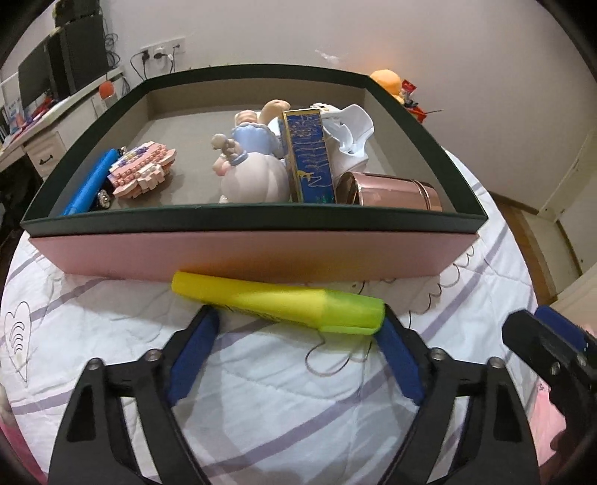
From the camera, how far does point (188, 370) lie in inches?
2.92

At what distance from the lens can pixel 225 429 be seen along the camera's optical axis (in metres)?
0.08

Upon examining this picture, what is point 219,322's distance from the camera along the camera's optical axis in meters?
0.11

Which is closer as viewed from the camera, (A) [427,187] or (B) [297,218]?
(B) [297,218]

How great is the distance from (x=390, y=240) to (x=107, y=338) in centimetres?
16.0

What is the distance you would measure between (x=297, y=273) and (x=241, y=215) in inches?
1.81

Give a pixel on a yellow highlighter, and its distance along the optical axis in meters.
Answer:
[276, 302], 0.098 meters

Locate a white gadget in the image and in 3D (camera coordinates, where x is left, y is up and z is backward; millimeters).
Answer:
(351, 131), at (-40, 80, -142)

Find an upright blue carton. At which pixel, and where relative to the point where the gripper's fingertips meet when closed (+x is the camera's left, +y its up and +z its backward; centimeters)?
(310, 157), offset (-0.9, 7.8, 2.4)

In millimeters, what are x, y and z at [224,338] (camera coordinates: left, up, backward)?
(34, -47, -105)

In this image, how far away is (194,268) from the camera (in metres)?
0.10

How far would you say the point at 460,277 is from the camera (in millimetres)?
133

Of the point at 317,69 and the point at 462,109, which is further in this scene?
the point at 462,109

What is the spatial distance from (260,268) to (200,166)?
4.51 inches

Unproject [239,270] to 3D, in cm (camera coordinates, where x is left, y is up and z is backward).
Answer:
(2.5, -1.2, -10.8)

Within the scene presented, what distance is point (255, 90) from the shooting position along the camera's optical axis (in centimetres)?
22.5

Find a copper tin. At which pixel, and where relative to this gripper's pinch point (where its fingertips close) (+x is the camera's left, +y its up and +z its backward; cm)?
(396, 192), offset (-5.1, 6.1, 2.7)

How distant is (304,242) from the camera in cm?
9.3

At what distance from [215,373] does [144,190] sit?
0.13 metres

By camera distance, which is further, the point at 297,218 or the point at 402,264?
the point at 402,264

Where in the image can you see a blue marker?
(90, 183)

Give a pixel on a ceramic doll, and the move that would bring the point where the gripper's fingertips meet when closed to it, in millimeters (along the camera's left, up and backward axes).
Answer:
(246,164), offset (23, 76, 19)

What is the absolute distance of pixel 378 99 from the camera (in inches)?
7.79
